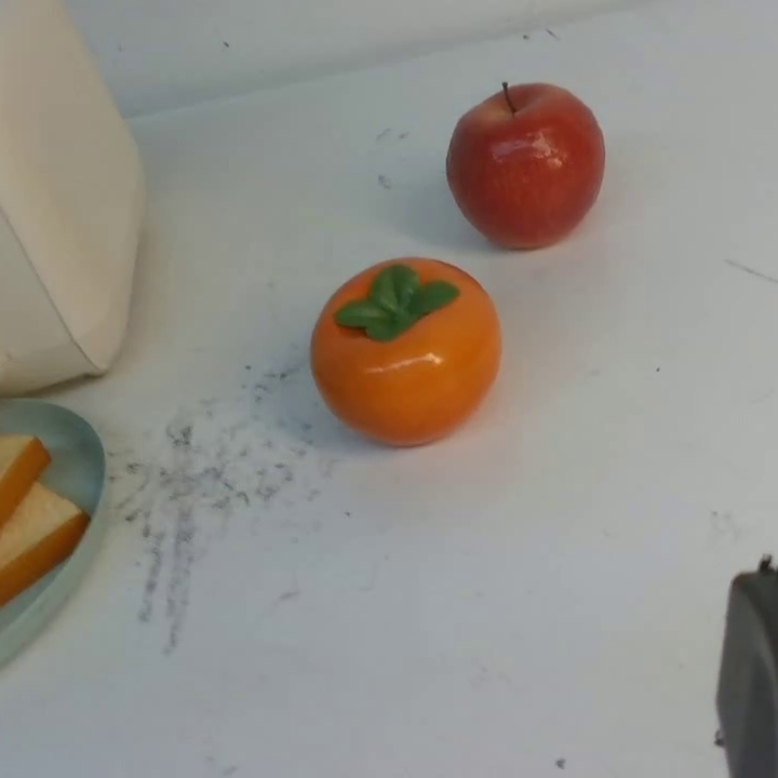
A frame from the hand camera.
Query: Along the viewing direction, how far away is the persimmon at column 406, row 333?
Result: 39 cm.
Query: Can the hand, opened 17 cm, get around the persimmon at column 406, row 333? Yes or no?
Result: Yes.
